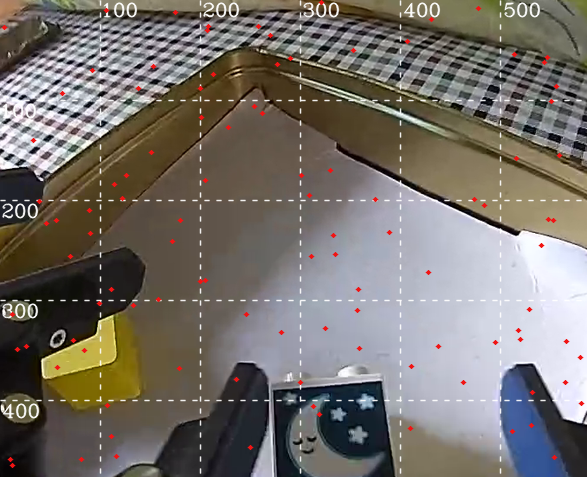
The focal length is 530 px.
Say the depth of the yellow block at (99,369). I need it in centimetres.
15.8 cm or so.

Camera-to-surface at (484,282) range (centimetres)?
18.8 cm or so.

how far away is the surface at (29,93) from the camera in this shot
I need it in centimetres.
It's 34.4 cm away.

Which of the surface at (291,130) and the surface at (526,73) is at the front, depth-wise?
The surface at (291,130) is nearer the lens.

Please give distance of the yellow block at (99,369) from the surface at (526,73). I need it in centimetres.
Straight line: 28.0 cm.

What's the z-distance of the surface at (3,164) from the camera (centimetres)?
I'd estimate 29.1 cm.

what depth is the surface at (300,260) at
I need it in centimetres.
It's roughly 20.5 cm from the lens.

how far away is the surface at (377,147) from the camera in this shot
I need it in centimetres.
The camera is 22.9 cm from the surface at (377,147).

